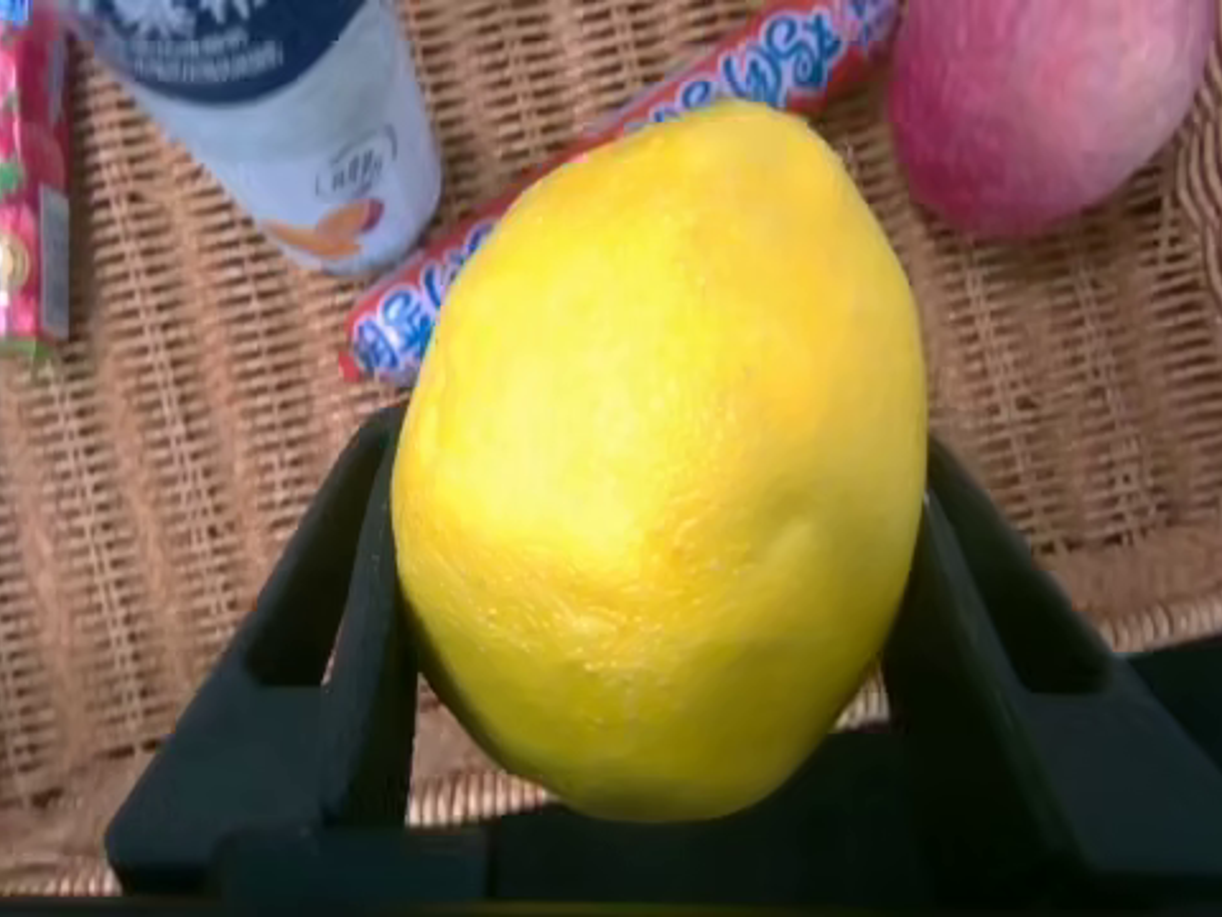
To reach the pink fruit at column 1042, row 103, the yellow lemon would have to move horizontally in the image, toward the right.
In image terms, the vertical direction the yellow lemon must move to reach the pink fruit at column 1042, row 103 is up.
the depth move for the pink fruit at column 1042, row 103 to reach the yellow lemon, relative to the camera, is closer
